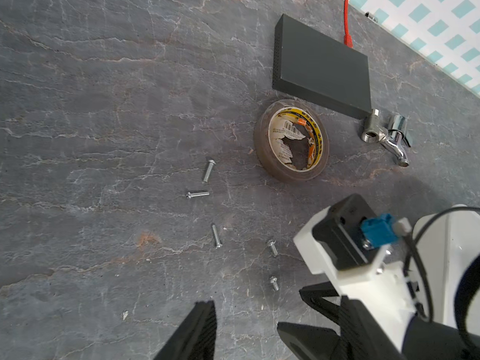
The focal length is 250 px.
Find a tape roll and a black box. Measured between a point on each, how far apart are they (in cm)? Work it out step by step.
Tape roll: pixel (289, 121), depth ≈ 33.4 cm
Black box: pixel (320, 70), depth ≈ 35.8 cm
Difference in the image plane ≈ 8.4 cm
Depth difference = 35.8 - 33.4 = 2.4 cm
Distance = √(difference in the image plane² + depth difference²) = √(8.4² + 2.4²) = 8.7 cm
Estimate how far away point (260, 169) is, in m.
0.305
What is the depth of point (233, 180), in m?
0.286
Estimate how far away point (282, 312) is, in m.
0.274
